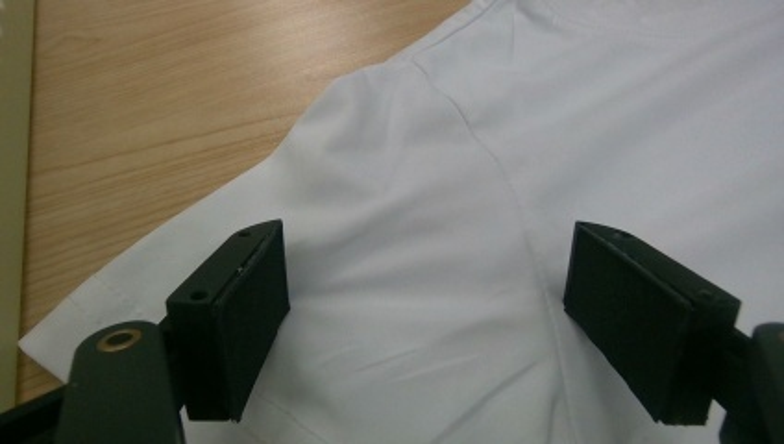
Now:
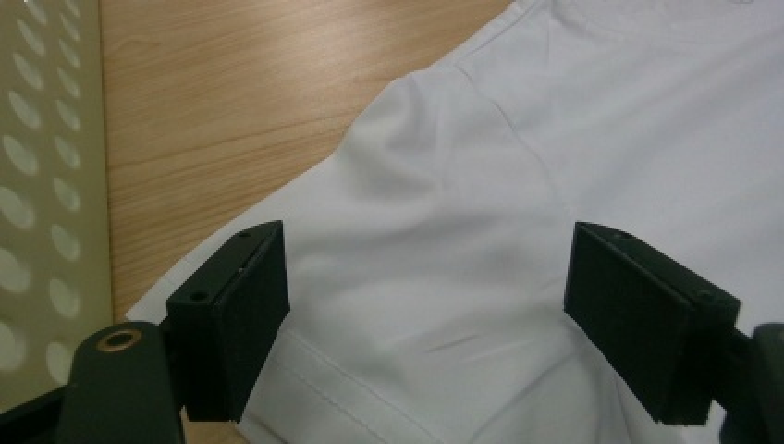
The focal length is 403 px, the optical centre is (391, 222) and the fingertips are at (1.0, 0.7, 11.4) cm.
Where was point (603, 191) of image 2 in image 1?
[565, 191]
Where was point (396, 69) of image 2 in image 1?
[352, 65]
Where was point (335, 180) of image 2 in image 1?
[273, 185]
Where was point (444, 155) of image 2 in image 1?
[394, 155]
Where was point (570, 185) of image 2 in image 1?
[530, 186]
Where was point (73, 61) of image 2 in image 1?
out of view
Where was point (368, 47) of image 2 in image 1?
[324, 42]
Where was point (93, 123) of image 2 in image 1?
[15, 125]
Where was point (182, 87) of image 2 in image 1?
[121, 86]
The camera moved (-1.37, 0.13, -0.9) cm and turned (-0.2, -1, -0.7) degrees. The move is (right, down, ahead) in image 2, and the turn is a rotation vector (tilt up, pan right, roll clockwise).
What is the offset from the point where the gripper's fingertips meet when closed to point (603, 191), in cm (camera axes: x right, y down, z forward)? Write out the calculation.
Same point in image 1: (565, 191)
Lens distortion: small
Without the rotation = (565, 191) rotated by (0.2, 1, 0.7) degrees = (574, 192)
Disparity in x = 574 - 603 = -29 px
Pixels from centre = 574 - 391 = 183 px
Depth = (focal length × move right - pixels from centre × move ahead) / disparity = (403 × (-1.37) - 183 × (-0.9)) / (-29) = (-552.11 - (-164.7)) / (-29) = -387.41 / (-29) = 13.4 cm
Right of the camera = (x - centre x) × depth / focal length = (603 - 391) × 13.4 / 403 = 7.0 cm
Down from the camera = (y - centre y) × depth / focal length = (191 - 222) × 13.4 / 403 = -1.0 cm
From the fingertips = (right, down, depth) - fingertips = (7.0, -1.0, 13.4) - (1.0, 0.7, 11.4) = (6.0, -1.7, 2.0) cm
Is that point where the fingertips would close? no
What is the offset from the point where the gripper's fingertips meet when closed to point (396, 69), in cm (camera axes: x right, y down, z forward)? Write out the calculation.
Same point in image 1: (352, 65)
Lens distortion: small
Without the rotation = (352, 65) rotated by (0.2, 1, 0.7) degrees = (361, 63)
Disparity in x = 361 - 396 = -35 px
Pixels from centre = 361 - 391 = -30 px
Depth = (focal length × move right - pixels from centre × move ahead) / disparity = (403 × (-1.37) - (-30) × (-0.9)) / (-35) = (-552.11 - 27) / (-35) = -579.11 / (-35) = 16.5 cm
Right of the camera = (x - centre x) × depth / focal length = (396 - 391) × 16.5 / 403 = 0.2 cm
Down from the camera = (y - centre y) × depth / focal length = (69 - 222) × 16.5 / 403 = -6.3 cm
From the fingertips = (right, down, depth) - fingertips = (0.2, -6.3, 16.5) - (1.0, 0.7, 11.4) = (-0.8, -7.0, 5.1) cm
Is that point where the fingertips would close? no
